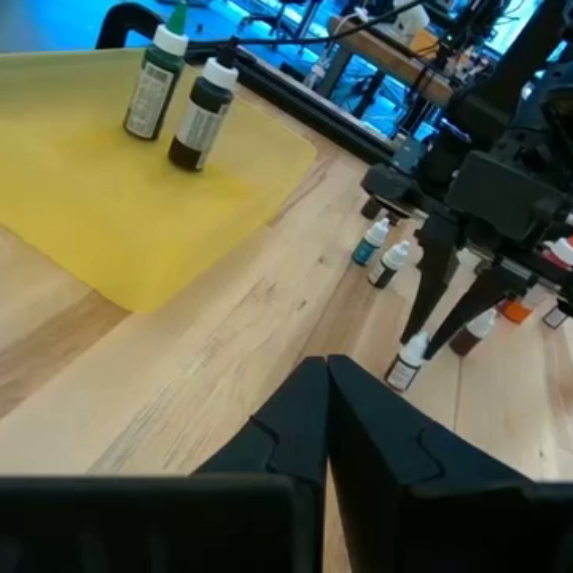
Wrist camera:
In the image, the sideways direction away from the white cap at column 220, row 74 for the gripper is right.
As seen in the photo, from the green bottle the gripper is off to the right.
